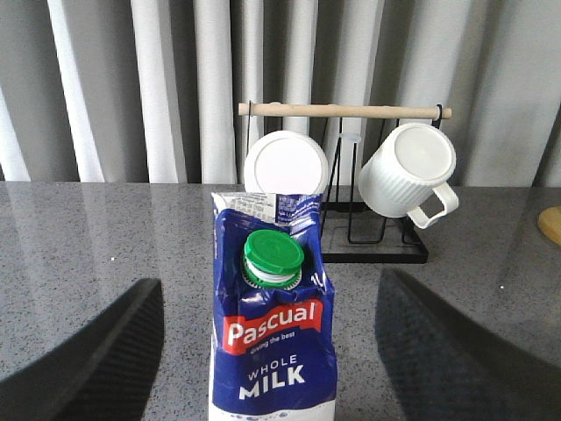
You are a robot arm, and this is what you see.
Straight-line distance, point 555,357 to point 421,177? (in cm) Leave out the unit. 21.0
Straight-line distance, point 532,286 to point 13,241? (in cm) Leave out the unit. 62.6
Straight-line distance, point 48,331 to point 88,315? (in cm) Leave out the unit. 3.6
Work out how far point 532,286 is from the camera's viewpoint. (in cm) Leave out the unit. 51.0
Who is nearer to the camera, point 88,315 or point 13,241? point 88,315
how far away is point 48,331 from the camera in this shot
(in cm) Leave out the unit. 41.5
Could you estimate how far point 555,357 is from the camera? (in cm) Leave out the unit. 41.3
